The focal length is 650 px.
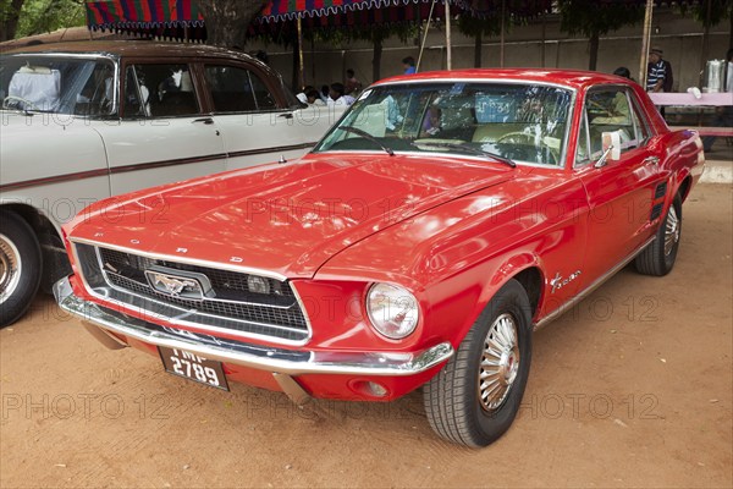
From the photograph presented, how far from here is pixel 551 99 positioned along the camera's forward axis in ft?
11.8

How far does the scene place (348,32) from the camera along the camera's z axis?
16641 mm

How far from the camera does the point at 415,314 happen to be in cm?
230

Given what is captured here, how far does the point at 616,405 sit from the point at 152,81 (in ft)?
13.4

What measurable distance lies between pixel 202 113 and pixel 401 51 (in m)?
13.4

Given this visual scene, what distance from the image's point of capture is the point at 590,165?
3514mm

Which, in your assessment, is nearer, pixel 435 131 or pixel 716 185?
pixel 435 131

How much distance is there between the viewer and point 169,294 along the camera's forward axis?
2.70 metres

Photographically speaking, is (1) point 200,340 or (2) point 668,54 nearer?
(1) point 200,340

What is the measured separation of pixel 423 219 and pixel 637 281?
3065 mm

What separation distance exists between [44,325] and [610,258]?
12.1 ft

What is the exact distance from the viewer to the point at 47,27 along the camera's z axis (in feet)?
68.9

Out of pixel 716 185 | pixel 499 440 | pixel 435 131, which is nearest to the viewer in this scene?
pixel 499 440

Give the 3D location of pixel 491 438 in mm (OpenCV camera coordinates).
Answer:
(555, 858, 2859)

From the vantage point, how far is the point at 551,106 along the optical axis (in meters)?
3.57

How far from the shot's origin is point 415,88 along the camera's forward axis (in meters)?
3.96

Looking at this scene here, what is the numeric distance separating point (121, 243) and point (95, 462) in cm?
97

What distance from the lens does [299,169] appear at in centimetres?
370

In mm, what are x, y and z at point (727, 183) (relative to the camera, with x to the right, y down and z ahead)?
(5025, -842, 8984)

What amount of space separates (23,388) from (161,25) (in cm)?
1173

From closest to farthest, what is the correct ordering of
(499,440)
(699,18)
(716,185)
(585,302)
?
(499,440) → (585,302) → (716,185) → (699,18)

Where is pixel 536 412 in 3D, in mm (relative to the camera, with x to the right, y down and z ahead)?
(843, 831, 3191)

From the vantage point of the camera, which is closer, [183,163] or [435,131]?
[435,131]
